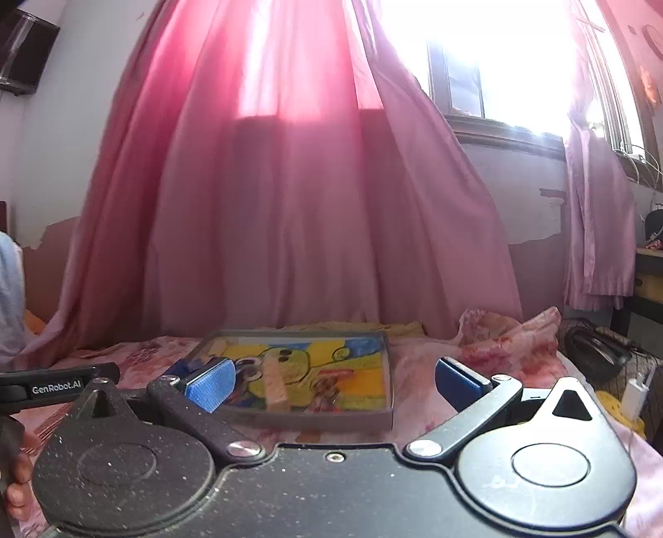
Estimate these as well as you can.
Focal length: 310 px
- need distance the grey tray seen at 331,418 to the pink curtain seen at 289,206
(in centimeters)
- Around 46.7 centimeters.
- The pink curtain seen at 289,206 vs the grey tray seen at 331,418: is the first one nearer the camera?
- No.
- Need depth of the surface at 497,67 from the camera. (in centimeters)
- Estimated at 64.4 centimeters.
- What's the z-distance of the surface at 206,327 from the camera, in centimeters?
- The camera is 73.2 centimeters from the surface at 206,327.
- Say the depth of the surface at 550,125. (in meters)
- It's 0.658 meters away.
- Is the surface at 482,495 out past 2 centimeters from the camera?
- Yes.
